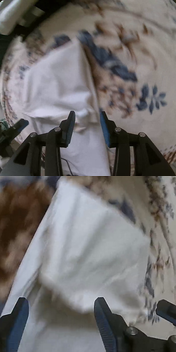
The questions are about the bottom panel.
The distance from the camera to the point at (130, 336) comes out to 3.0 inches.
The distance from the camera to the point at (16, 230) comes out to 6.4 inches.
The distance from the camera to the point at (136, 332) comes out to 3.1 inches.
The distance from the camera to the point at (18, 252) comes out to 6.5 inches.
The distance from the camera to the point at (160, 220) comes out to 15.8 inches.
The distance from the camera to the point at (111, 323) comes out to 3.5 inches.
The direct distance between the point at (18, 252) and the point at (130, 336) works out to 5.7 inches.
